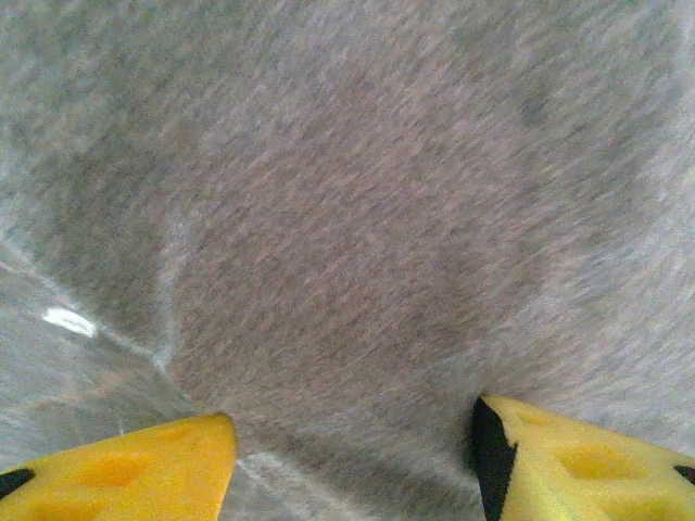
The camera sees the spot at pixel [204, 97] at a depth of 7 cm.
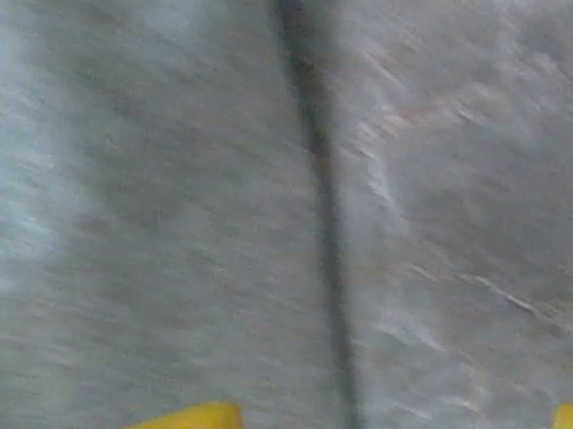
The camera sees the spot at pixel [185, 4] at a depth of 14 cm.
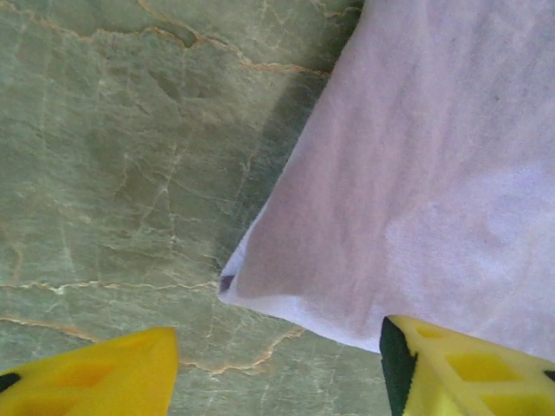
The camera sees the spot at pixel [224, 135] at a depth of 10 cm.
